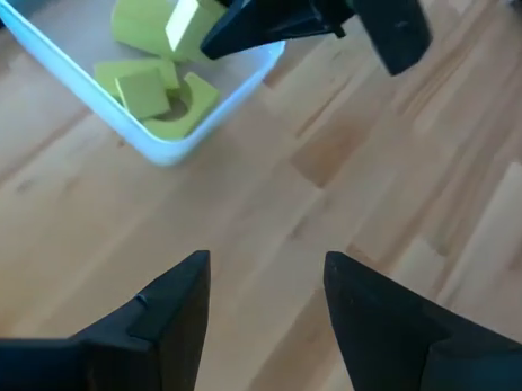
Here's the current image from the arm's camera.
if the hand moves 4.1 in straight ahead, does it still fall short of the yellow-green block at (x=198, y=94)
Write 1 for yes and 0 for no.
1
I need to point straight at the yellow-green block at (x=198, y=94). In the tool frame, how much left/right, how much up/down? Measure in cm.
Left by 4.2 cm, up by 4.1 cm.
